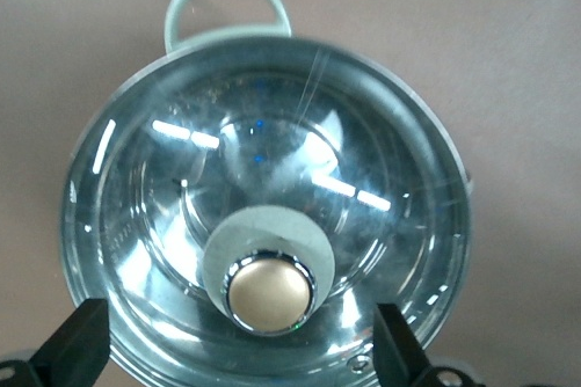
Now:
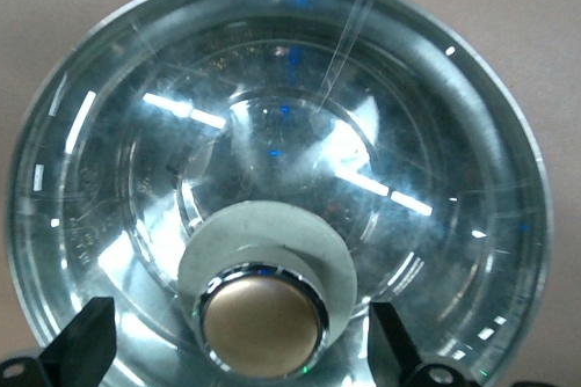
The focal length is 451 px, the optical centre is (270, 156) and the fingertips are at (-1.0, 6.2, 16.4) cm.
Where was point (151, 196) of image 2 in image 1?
[160, 205]
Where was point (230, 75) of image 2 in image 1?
[222, 104]
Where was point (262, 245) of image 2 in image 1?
[265, 237]
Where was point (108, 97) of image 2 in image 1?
[130, 131]
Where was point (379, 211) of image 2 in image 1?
[348, 208]
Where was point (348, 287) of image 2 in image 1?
[328, 265]
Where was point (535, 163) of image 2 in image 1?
[457, 168]
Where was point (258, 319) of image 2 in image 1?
[268, 290]
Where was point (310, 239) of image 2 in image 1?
[299, 231]
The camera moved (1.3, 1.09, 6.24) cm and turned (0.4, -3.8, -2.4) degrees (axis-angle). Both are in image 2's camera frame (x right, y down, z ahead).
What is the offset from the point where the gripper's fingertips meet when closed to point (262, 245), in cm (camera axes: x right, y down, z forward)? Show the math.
Same point in image 1: (265, 237)
Lens distortion: small
Without the rotation = (265, 237) rotated by (-0.4, 3.8, 2.4) degrees = (291, 241)
Shift in x = 291 - 262 = 29 px
Pixels from centre = 291 - 270 = 21 px
Depth = (focal length * move right - pixels from centre * move ahead) / shift = (451 * 1.3 - 21 * 6.24) / 29 = (586.3 - 131.04) / 29 = 455.26 / 29 = 15.7 cm
Right of the camera = (x - centre x) * depth / focal length = (262 - 270) * 15.7 / 451 = -0.3 cm
Down from the camera = (y - centre y) * depth / focal length = (245 - 156) * 15.7 / 451 = 3.1 cm
From the fingertips = (right, down, depth) - fingertips = (-0.3, 3.1, 15.7) - (-1.0, 6.2, 16.4) = (0.7, -3.1, -0.7) cm
Is that point where the fingertips would close? no
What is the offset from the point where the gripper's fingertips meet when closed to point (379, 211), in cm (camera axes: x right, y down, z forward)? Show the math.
Same point in image 1: (348, 208)
Lens distortion: small
Without the rotation = (348, 208) rotated by (-0.4, 3.8, 2.4) degrees = (377, 216)
Shift in y = 216 - 211 = 5 px, too small to triangulate
Depth: about 27.4 cm
Right of the camera = (x - centre x) * depth / focal length = (379 - 270) * 27.4 / 451 = 6.6 cm
Down from the camera = (y - centre y) * depth / focal length = (211 - 156) * 27.4 / 451 = 3.3 cm
From the fingertips = (right, down, depth) - fingertips = (6.6, 3.3, 27.4) - (-1.0, 6.2, 16.4) = (7.6, -2.9, 11.0) cm
Is that point where the fingertips would close? no
